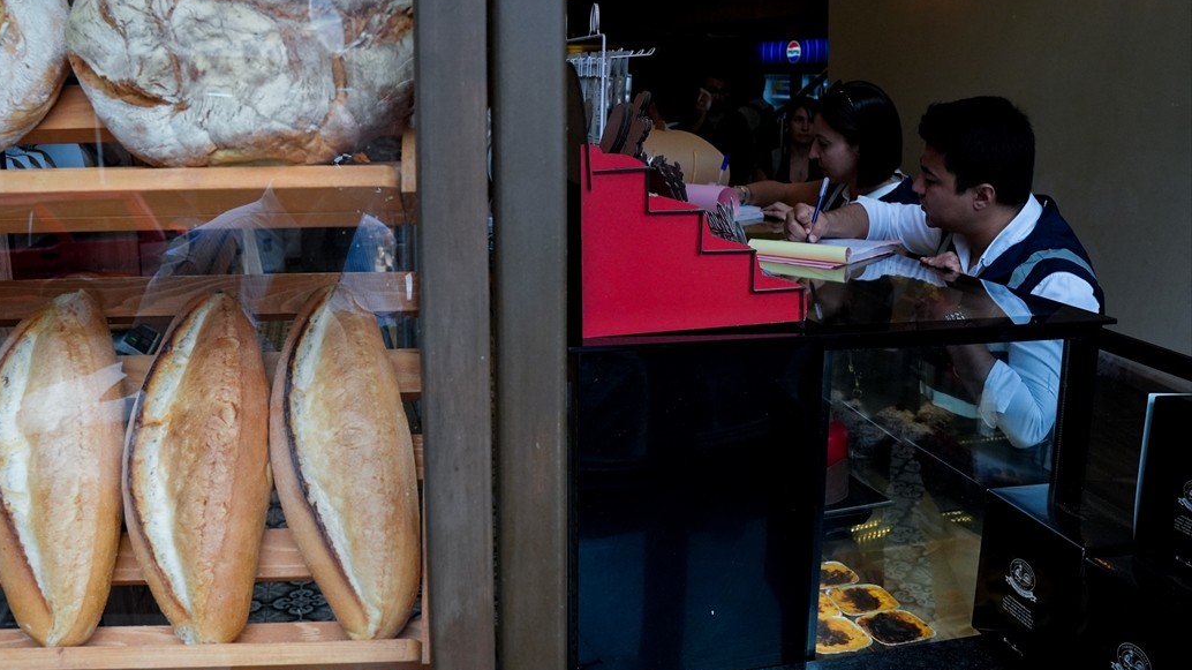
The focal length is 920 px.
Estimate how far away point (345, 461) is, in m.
0.971
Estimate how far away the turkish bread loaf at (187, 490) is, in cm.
96.9
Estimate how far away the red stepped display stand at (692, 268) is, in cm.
133.5
